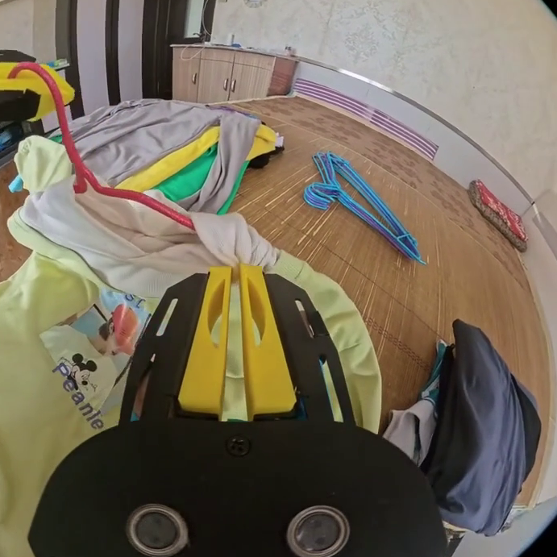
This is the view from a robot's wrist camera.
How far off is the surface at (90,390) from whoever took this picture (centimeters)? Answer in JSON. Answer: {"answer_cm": 21.6}
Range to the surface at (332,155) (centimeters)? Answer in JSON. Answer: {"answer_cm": 80.0}
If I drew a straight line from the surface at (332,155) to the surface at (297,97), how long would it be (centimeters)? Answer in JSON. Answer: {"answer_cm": 153.8}
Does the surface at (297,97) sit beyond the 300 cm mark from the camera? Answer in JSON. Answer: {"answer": false}
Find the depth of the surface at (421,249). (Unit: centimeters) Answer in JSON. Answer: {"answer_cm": 65.6}
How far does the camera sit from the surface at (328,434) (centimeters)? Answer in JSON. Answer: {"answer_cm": 5.1}
